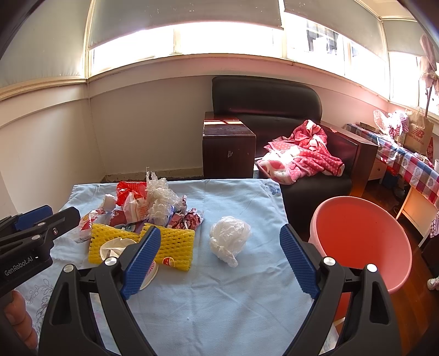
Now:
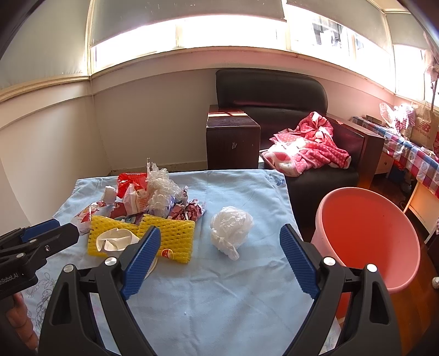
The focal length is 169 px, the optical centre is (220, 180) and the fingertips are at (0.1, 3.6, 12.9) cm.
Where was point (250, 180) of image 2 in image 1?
[246, 189]
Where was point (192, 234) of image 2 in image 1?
[192, 242]
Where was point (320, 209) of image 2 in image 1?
[314, 217]
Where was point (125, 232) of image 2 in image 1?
[128, 241]
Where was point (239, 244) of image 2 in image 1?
[238, 251]
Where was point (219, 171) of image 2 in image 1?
[216, 180]
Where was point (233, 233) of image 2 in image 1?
[233, 241]
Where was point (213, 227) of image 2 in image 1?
[212, 236]
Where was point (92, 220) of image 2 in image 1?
[93, 228]
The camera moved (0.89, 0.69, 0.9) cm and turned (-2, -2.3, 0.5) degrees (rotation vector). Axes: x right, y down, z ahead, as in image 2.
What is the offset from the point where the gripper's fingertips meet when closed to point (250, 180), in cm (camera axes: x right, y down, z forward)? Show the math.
Match in image 1: (246, 189)
Lens distortion: small
With the camera's turn undone = (246, 189) rotated by (2, 2.3, -0.5) degrees = (253, 183)
Disparity in x = 253 - 250 = 3 px, too small to triangulate
Depth by eye ≈ 34.8 cm
Right of the camera = (x - centre x) * depth / focal length = (250 - 220) * 34.8 / 169 = 6.2 cm
Down from the camera = (y - centre y) * depth / focal length = (180 - 180) * 34.8 / 169 = 0.0 cm
From the fingertips = (right, down, depth) - fingertips = (6.2, 0.0, 34.8) - (0.1, 3.6, 12.9) = (6.1, -3.6, 21.9) cm
Is that point where the fingertips would close? no
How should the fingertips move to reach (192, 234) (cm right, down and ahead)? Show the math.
Match in image 1: (192, 242)
Lens distortion: small
With the camera's turn undone = (192, 242) rotated by (2, 2.3, -0.5) degrees = (200, 235)
Disparity in x = 200 - 192 = 8 px, too small to triangulate
Depth by eye ≈ 22.0 cm
Right of the camera ≈ -3.8 cm
Down from the camera ≈ 7.3 cm
From the fingertips = (right, down, depth) - fingertips = (-3.8, 7.3, 22.0) - (0.1, 3.6, 12.9) = (-3.9, 3.7, 9.1) cm
Is that point where the fingertips would close? no
